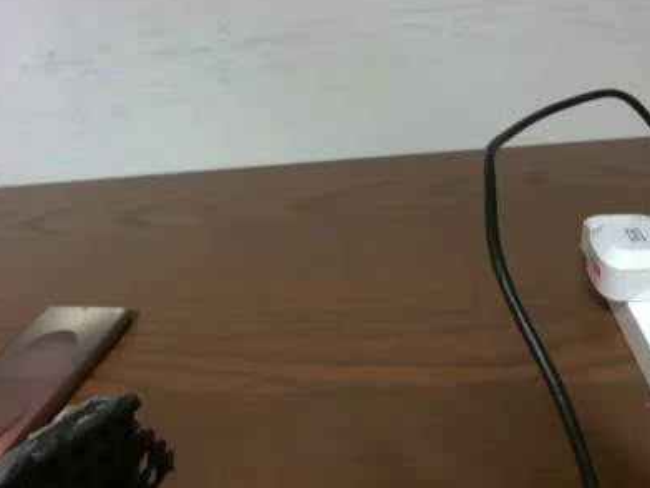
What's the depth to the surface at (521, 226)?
Close to 44.7 cm.
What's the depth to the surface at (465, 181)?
Close to 53.7 cm.
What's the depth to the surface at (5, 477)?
Close to 7.7 cm.
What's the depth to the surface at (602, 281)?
Close to 31.5 cm.
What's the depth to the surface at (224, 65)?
Close to 59.5 cm.
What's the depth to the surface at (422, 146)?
Close to 60.4 cm.
